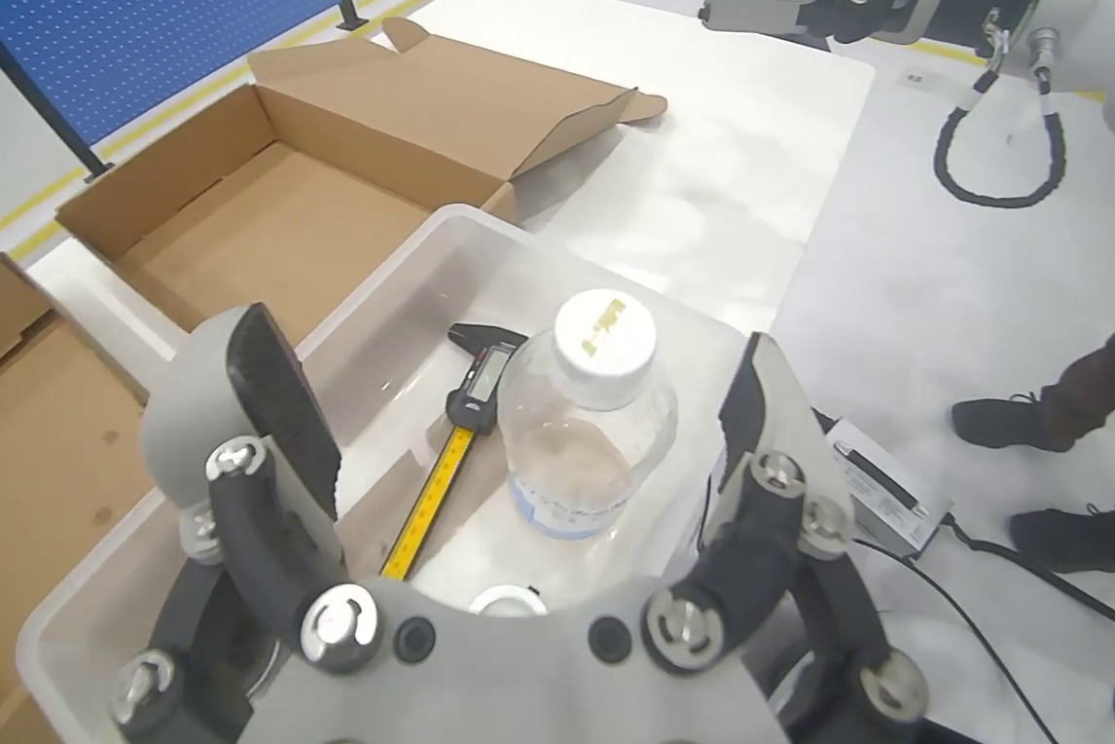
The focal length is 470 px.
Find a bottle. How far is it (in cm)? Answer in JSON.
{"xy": [584, 398], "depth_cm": 13.6}
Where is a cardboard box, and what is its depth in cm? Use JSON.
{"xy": [281, 195], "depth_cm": 45.2}
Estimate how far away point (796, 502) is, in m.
0.079
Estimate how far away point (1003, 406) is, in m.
0.905
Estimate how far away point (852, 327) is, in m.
1.150
